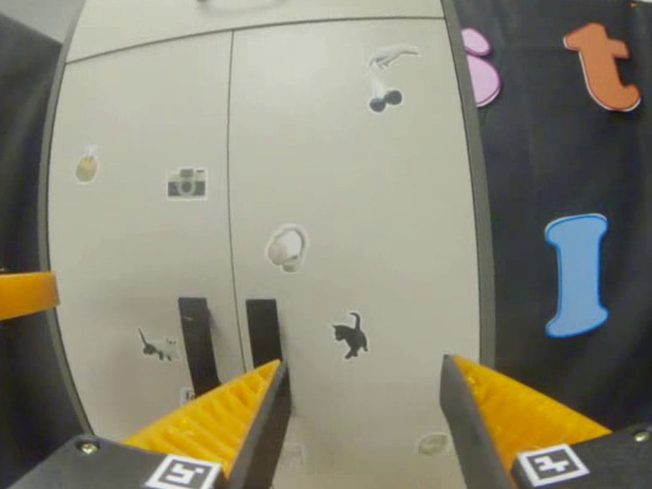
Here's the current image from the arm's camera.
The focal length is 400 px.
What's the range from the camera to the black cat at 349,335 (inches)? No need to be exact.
I'd say 15 in.
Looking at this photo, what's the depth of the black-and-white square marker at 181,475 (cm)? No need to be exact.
Roughly 7 cm from the viewpoint.
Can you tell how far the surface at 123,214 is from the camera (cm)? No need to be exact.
That's 39 cm.
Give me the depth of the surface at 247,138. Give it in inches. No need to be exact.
The camera is 15 in from the surface at 247,138.
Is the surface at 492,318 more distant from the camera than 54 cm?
no
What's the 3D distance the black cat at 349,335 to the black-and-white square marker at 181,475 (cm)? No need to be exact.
Straight line: 31 cm.
